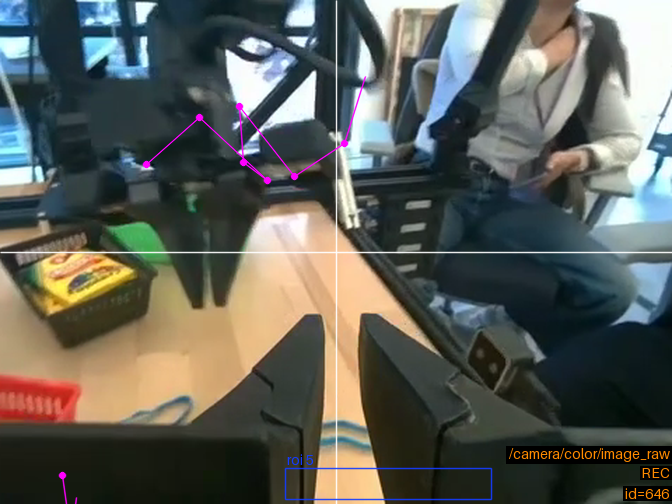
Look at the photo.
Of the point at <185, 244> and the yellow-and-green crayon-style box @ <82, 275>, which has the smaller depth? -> The point at <185, 244> is closer.
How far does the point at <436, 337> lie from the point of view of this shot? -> I'd say 0.468 m.
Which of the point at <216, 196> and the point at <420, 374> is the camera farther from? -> The point at <216, 196> is farther.
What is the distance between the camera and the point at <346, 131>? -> Looks like 0.733 m.
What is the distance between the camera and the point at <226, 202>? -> It's 0.275 m away.
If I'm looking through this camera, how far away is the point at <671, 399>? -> It's about 0.662 m away.
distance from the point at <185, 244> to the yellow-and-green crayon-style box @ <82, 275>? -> I'd say 0.216 m.
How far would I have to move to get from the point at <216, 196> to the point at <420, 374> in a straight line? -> approx 0.224 m
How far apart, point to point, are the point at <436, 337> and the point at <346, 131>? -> Close to 0.394 m.
